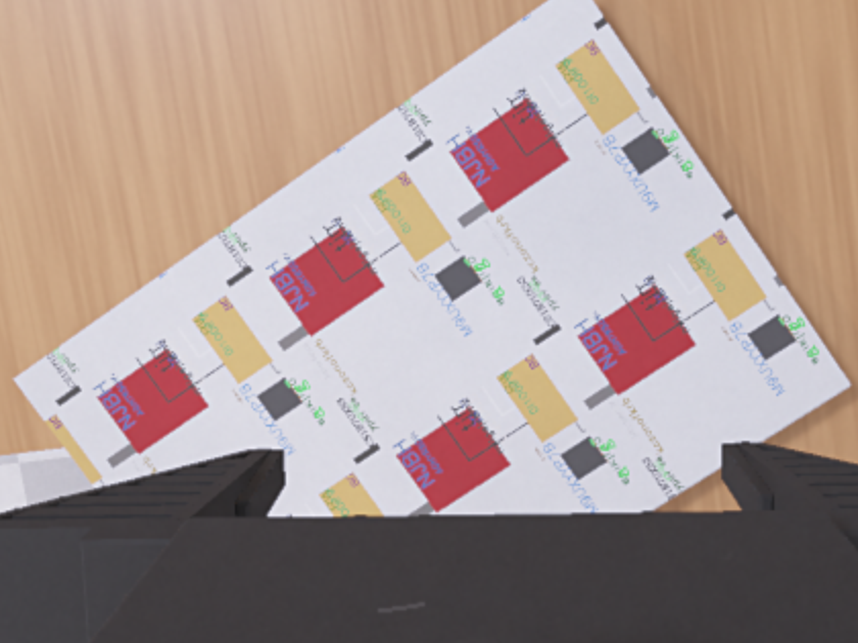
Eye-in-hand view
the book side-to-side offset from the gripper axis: Left 1.2 centimetres.
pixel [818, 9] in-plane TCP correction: Right 10.4 centimetres and up 9.7 centimetres.
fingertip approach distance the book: 14.1 centimetres.
